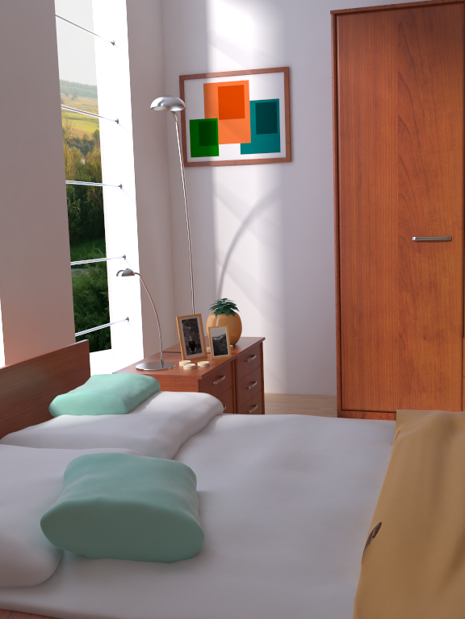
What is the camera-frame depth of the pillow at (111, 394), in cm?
248.3
